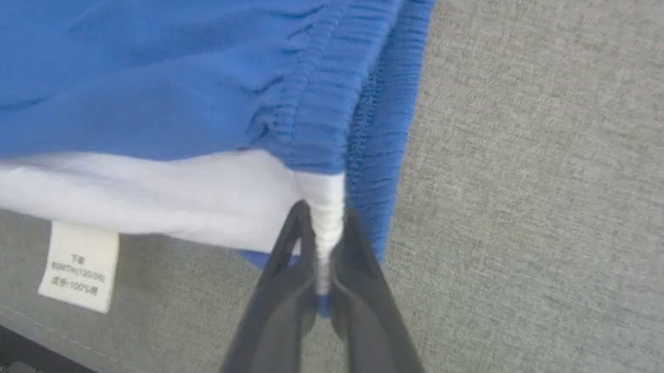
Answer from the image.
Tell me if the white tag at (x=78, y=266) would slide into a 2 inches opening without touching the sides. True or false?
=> true
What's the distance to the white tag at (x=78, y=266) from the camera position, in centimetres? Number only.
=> 13
